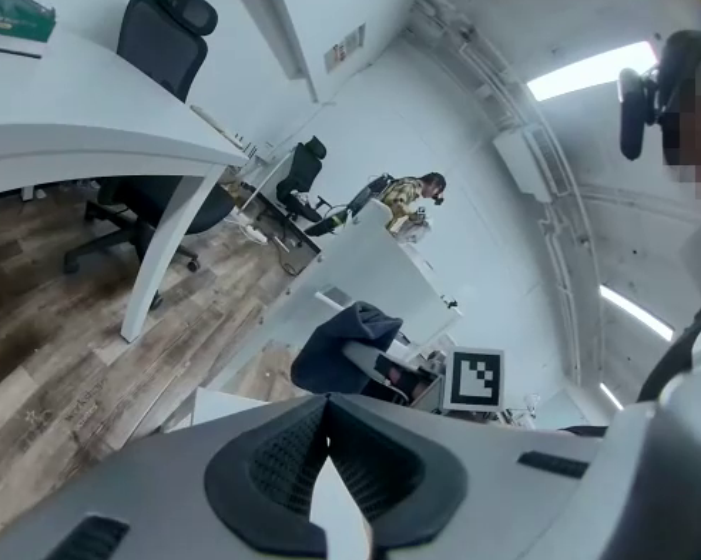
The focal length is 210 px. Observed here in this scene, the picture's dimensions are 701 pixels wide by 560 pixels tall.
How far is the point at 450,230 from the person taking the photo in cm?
280.5

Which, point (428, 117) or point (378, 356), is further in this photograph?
point (428, 117)

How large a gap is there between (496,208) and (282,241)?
113.07 inches

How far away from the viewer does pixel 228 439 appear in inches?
2.51

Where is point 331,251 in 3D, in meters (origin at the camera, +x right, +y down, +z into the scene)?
(-0.023, -0.034, 0.254)

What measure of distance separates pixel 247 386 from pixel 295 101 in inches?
101.14

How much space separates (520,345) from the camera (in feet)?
11.686

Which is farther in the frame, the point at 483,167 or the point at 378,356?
the point at 483,167

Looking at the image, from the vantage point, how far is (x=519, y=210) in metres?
2.716

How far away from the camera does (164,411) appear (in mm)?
471

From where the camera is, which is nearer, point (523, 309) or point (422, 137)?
point (422, 137)

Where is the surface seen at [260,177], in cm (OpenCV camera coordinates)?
(-109.3, -129.6, 241.0)

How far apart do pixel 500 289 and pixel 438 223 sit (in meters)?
1.576

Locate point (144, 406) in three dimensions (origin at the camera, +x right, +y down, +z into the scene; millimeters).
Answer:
(-637, 393, 427)

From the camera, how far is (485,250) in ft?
9.550

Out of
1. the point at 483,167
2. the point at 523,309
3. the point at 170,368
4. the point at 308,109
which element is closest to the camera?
the point at 170,368

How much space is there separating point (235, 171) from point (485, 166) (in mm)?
2975

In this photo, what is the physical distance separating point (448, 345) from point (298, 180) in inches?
86.20

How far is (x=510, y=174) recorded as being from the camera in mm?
2533

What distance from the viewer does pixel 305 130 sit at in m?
2.300

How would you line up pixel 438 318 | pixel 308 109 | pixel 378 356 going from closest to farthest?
pixel 378 356, pixel 438 318, pixel 308 109

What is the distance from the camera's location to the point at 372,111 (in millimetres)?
2267

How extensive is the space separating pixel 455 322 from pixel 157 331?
994mm
